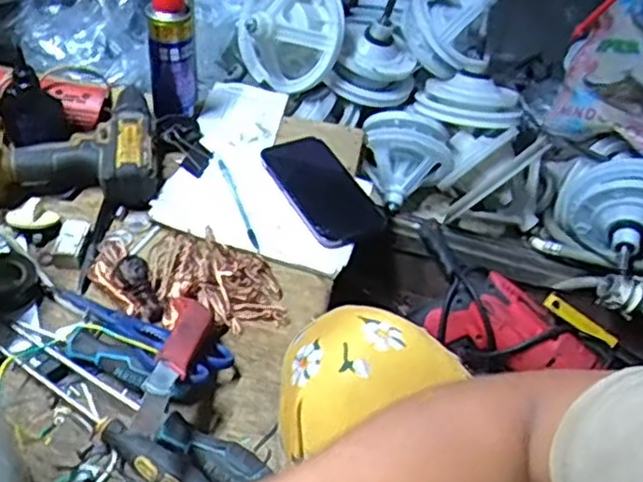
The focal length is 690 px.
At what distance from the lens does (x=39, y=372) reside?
1.870 feet

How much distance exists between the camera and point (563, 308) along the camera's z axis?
90.9 cm

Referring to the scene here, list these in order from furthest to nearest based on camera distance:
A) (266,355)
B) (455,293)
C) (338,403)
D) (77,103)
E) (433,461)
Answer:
(455,293) > (77,103) > (266,355) > (338,403) > (433,461)

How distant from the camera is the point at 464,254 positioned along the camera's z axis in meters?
0.964

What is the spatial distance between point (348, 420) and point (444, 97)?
638 mm

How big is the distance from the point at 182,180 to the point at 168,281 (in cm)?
14.6

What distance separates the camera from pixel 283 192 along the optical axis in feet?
2.523

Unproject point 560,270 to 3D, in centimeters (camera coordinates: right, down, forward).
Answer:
(31.5, 4.0, 94.1)

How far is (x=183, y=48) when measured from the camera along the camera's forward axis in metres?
0.797

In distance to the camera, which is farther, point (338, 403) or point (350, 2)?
point (350, 2)

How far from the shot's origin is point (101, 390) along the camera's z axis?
1.858 feet

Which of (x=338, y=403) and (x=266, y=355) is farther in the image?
(x=266, y=355)

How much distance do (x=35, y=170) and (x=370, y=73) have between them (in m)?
0.470

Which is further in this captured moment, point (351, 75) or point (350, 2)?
point (350, 2)

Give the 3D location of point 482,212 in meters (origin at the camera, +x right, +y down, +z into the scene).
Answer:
(0.218, -0.039, 0.958)

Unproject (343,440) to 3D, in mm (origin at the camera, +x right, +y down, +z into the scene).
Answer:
(11, 103, 355)

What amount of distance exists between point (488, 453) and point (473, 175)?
0.620 metres

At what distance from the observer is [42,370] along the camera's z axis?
571 mm

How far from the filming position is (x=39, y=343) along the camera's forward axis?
0.591m

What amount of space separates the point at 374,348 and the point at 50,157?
0.452 meters

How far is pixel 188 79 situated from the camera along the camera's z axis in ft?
2.743

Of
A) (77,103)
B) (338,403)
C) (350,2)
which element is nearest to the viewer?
(338,403)

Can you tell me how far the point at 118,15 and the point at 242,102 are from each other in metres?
0.297
